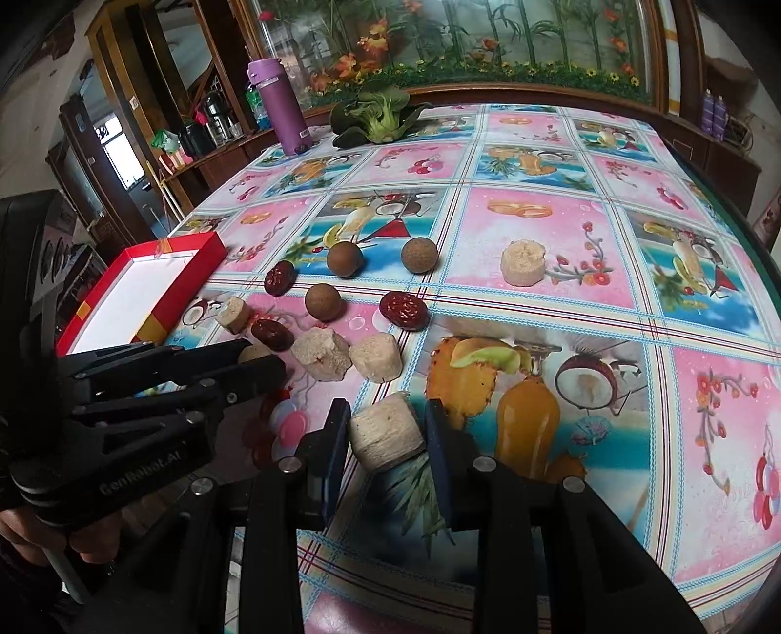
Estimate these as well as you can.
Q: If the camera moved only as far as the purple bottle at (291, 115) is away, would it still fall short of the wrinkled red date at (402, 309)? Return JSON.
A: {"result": "no"}
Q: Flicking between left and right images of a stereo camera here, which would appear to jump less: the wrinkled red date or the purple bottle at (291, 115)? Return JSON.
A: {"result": "the purple bottle"}
